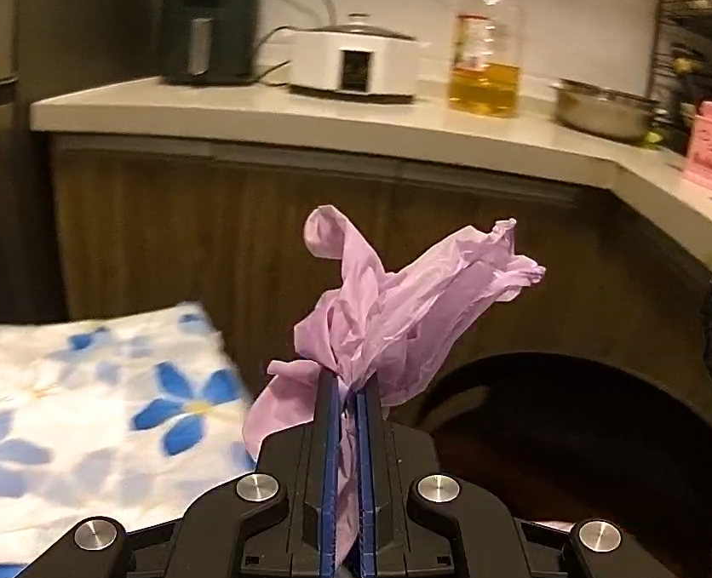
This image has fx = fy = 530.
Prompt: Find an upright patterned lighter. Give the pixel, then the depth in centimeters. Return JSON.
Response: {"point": null, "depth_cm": null}

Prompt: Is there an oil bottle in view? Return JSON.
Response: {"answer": true}

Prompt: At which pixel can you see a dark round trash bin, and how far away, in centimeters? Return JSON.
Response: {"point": [679, 426], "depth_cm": 30.7}

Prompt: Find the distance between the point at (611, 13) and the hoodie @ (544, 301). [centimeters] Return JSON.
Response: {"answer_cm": null}

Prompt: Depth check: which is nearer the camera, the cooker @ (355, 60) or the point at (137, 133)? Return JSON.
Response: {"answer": "point at (137, 133)"}

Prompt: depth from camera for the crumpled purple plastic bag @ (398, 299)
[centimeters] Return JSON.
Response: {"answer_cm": 13.2}

